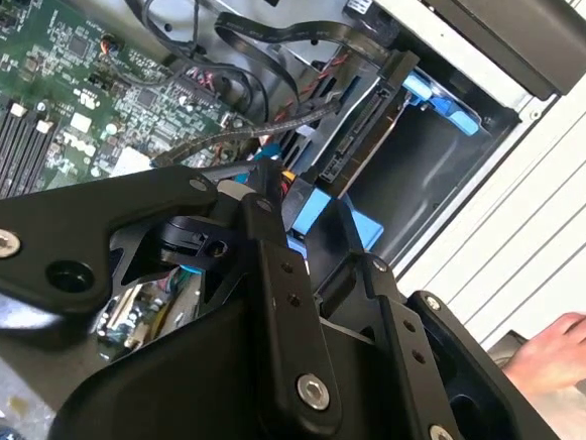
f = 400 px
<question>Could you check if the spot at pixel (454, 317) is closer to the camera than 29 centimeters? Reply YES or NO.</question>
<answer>YES</answer>
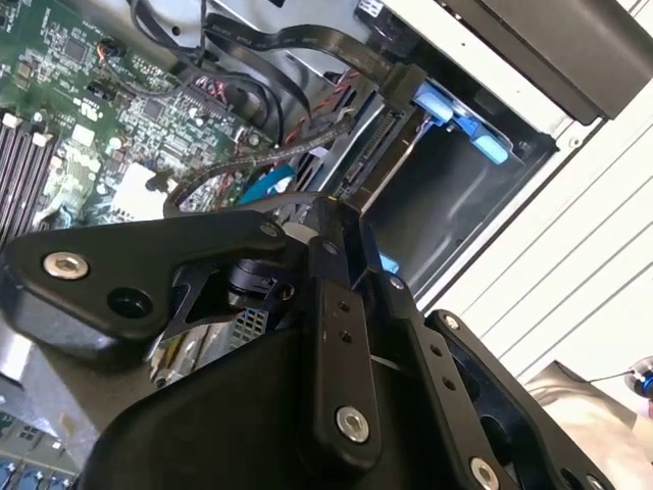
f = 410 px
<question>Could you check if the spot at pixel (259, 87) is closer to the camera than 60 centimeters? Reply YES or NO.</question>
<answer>YES</answer>
